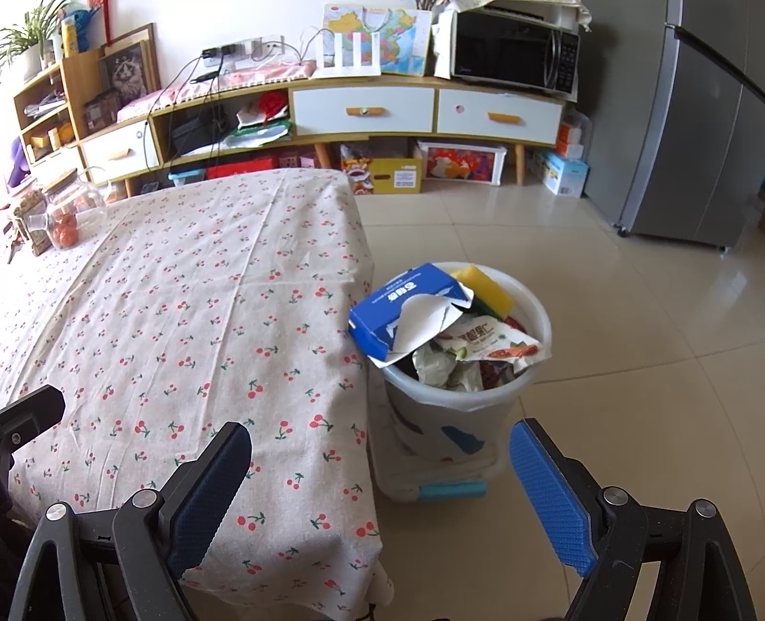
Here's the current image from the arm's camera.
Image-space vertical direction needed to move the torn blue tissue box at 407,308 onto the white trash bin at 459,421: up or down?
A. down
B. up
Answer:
A
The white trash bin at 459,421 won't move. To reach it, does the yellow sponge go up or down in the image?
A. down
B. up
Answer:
A
